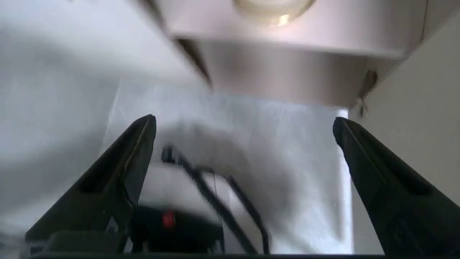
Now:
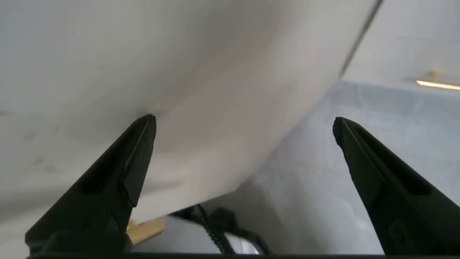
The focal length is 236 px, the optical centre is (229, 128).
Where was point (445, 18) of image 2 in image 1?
out of view
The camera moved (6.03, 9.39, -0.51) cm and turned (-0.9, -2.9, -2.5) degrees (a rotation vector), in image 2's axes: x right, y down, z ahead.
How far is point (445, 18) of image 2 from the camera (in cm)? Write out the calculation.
Match in image 1: out of view, so can't triangulate
Estimated depth ≈ 32.4 cm
